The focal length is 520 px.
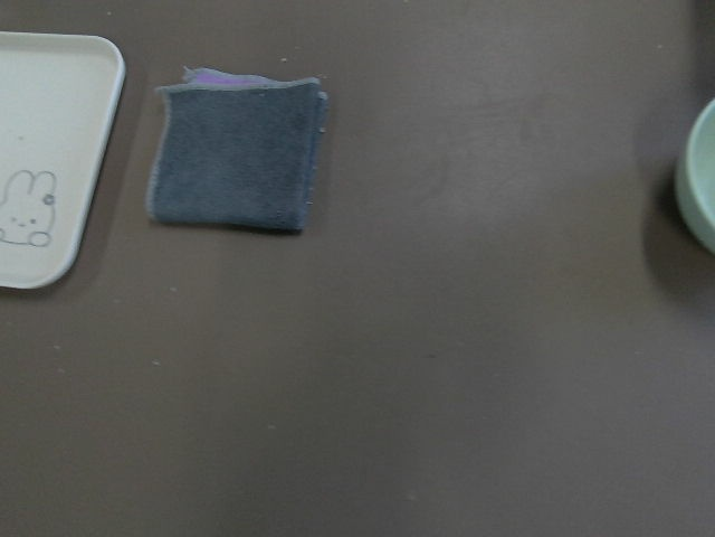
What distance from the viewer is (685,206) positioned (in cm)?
33.4

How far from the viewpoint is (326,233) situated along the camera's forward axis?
15.28 inches

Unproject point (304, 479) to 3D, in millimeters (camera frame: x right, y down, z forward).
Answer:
(-36, 142, 345)

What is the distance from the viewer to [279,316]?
1.230 ft

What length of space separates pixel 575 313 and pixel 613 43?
0.727 ft

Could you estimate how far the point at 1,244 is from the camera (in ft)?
1.328

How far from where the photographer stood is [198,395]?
365mm

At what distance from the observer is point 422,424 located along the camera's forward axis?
0.348m

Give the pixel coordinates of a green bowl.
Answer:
(697, 178)

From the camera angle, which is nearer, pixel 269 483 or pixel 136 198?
pixel 269 483

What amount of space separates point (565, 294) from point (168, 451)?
29.7cm

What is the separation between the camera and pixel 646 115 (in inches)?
15.34

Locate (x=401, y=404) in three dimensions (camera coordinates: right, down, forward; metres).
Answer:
(0.029, 0.094, 0.352)

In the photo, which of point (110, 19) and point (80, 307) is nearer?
point (80, 307)

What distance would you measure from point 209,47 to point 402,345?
298 mm

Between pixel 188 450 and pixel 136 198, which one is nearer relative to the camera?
pixel 188 450

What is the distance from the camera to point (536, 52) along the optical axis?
0.412m

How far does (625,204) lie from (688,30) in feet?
0.522
